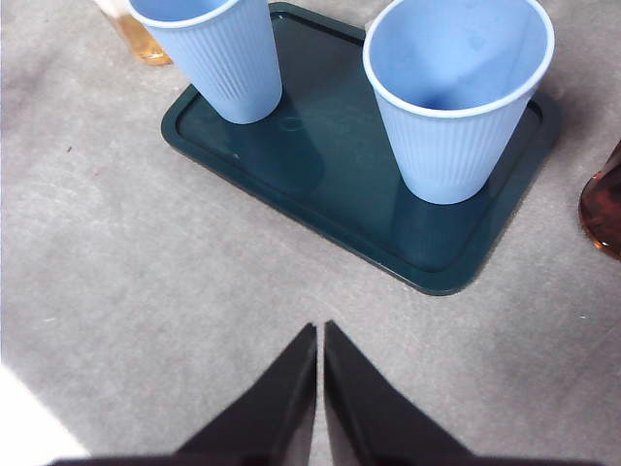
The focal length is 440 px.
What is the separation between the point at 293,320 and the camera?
27.7cm

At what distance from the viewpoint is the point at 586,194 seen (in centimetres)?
25.3

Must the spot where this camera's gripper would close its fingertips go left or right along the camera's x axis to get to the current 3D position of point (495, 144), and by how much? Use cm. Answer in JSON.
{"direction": "right", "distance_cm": 8.7}

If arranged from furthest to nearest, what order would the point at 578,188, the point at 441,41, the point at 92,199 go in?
1. the point at 92,199
2. the point at 578,188
3. the point at 441,41

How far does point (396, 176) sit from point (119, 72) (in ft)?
0.902

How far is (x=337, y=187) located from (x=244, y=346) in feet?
0.402

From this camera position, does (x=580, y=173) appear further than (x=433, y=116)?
Yes

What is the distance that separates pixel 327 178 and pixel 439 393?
0.511ft

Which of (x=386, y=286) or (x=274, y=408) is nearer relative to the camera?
(x=274, y=408)

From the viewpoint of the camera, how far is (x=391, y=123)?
8.59 inches

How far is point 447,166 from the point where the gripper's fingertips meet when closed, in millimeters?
141

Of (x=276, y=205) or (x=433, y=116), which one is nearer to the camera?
(x=433, y=116)

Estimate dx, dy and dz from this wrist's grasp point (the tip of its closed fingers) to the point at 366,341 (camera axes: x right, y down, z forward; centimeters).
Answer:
(2.8, 3.6, 14.0)

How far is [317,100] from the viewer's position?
338 millimetres

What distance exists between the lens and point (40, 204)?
1.166ft

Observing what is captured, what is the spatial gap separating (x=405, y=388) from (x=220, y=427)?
19.6cm

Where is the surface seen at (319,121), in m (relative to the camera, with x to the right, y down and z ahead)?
(0.001, -0.083, 0.329)

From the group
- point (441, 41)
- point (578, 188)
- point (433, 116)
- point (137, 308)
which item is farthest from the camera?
point (137, 308)

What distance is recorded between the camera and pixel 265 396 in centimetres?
8.3

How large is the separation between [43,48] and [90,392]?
34.7cm

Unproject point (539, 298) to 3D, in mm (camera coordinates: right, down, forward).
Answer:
(127, 38, 254)

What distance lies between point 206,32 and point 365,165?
0.429ft

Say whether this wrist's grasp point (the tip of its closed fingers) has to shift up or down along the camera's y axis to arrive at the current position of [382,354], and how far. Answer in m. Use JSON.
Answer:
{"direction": "down", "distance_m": 0.043}

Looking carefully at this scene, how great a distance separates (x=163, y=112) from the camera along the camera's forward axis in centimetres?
36.9

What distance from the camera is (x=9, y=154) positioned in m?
0.385

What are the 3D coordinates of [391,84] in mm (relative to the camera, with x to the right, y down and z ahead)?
(40, -80, 239)

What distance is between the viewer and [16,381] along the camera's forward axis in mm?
298
